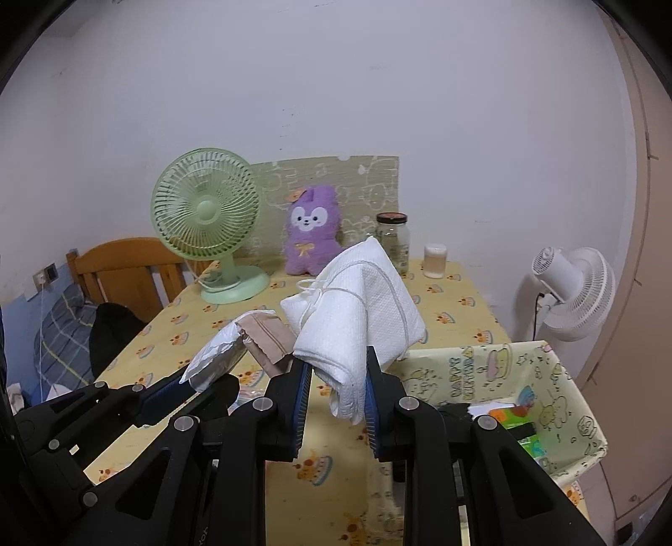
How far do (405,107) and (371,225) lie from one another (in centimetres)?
33.2

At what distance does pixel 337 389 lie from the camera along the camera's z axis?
0.313ft

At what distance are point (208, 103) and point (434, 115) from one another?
0.61 meters

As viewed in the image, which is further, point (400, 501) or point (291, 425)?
point (400, 501)

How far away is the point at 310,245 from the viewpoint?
585 millimetres

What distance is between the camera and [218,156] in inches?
14.76

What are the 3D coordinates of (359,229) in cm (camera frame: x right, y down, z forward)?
(6.7, -15.8, 67.0)

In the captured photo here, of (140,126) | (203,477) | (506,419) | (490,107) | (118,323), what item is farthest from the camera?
(118,323)

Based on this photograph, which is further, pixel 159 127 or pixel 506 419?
pixel 159 127

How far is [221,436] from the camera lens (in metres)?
0.06

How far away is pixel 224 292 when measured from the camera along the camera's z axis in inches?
20.84

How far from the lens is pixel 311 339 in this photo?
0.329 ft

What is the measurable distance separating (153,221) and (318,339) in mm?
449

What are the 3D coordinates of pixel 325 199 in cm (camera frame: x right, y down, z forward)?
(-2.1, -21.6, 59.5)

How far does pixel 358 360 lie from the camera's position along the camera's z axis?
0.10 m

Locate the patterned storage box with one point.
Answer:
(559, 370)

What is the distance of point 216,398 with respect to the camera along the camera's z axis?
0.11 metres

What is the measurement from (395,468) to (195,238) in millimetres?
454
